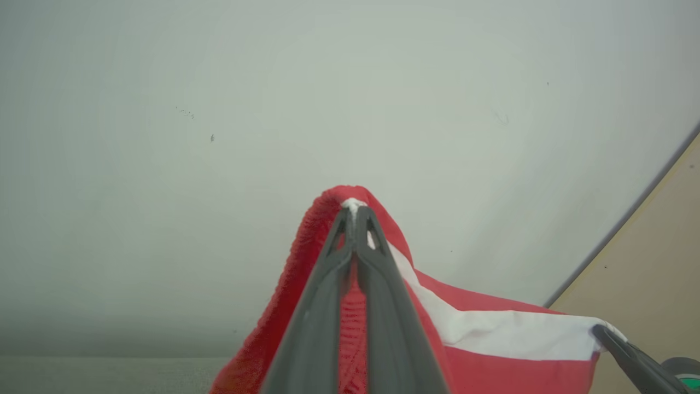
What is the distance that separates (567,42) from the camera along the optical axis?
506mm

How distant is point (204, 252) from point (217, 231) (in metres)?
0.040

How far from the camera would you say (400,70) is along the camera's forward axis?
0.392 m

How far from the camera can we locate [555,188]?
2.409 feet

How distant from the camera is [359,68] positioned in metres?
0.365

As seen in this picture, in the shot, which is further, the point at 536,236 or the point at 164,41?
the point at 536,236

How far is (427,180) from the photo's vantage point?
0.515m

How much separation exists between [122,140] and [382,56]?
34.3 centimetres

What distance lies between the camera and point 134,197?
12.24 inches

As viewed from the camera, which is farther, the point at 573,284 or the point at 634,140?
the point at 573,284

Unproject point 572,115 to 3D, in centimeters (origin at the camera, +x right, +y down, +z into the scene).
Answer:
(53.1, -22.6, 61.5)

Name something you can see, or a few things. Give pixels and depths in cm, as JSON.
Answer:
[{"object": "pale wall", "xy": [218, 110], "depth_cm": 31.3}]

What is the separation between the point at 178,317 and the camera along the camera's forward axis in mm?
409

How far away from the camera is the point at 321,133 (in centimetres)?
38.2

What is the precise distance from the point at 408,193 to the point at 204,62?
379 mm

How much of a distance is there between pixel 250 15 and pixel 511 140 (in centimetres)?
54.5

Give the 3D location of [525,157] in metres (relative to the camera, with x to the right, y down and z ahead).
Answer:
(0.408, -0.123, 0.611)

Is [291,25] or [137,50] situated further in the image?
[291,25]
